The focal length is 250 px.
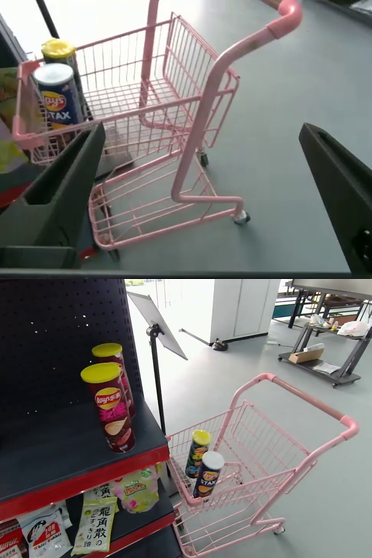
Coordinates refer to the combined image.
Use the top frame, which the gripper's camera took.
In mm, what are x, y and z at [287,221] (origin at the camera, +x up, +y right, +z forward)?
(-372, 462, 1159)

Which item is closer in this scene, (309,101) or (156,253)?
(156,253)

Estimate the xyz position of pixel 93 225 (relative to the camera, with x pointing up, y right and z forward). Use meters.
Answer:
(-0.334, -0.358, 0.974)

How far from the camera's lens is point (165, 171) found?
1.294m

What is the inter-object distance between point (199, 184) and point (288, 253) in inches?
19.20

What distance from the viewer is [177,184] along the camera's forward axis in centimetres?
71.2

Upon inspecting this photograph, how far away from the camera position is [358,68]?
193.8cm

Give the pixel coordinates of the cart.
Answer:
(220, 85)

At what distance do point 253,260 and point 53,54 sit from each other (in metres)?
1.019

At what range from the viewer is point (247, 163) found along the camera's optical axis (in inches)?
53.15

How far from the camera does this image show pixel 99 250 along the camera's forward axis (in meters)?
1.018

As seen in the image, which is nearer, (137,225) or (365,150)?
(137,225)

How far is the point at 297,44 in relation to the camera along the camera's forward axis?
2.157 metres

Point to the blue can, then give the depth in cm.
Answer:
[59, 97], 48.1 cm

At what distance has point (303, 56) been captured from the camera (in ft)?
6.668

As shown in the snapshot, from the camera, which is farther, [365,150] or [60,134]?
[365,150]

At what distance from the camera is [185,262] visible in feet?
3.395

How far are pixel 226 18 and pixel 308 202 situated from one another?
217.2 centimetres

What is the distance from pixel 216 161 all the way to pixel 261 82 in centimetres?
75.8
